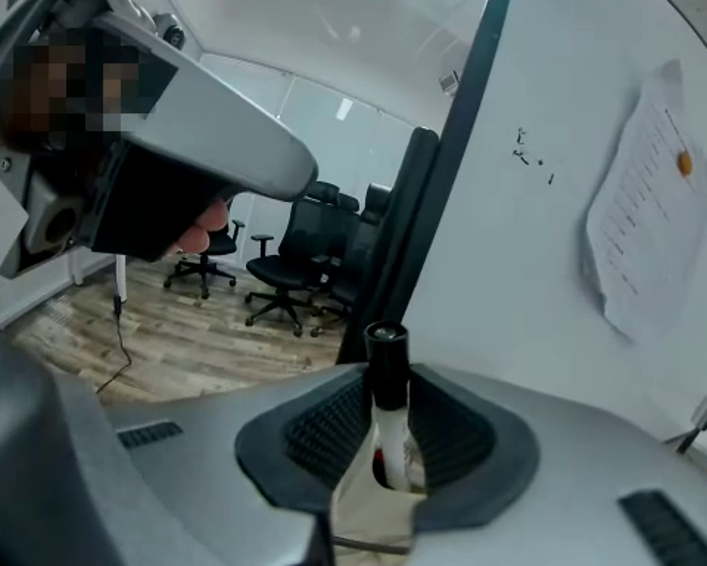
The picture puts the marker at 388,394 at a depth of 4 inches.
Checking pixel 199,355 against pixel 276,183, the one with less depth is pixel 276,183.
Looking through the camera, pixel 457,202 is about 6 inches away.
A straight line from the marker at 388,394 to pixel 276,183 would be 4 inches long.
